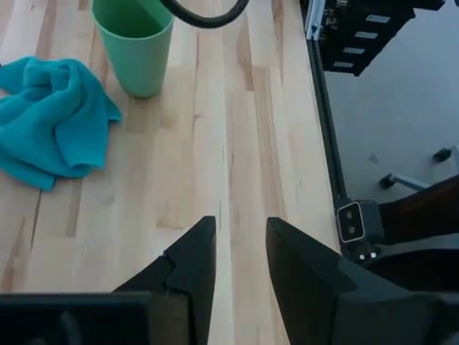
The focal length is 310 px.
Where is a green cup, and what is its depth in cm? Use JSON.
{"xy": [133, 20], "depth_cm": 36.7}
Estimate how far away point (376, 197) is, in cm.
139.9
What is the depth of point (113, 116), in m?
0.393
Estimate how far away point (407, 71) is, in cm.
171.9
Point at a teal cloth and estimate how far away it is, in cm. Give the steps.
Position in the image: (44, 127)
Opposite edges: (39, 187), (60, 60)
Size in pixels = √((60 - 39)² + (187 - 60)²) = 129 px
Actual size ≈ 15.4 cm
Depth = focal length × actual size / size in pixels = 310 × 15.4 / 129 = 37.0 cm
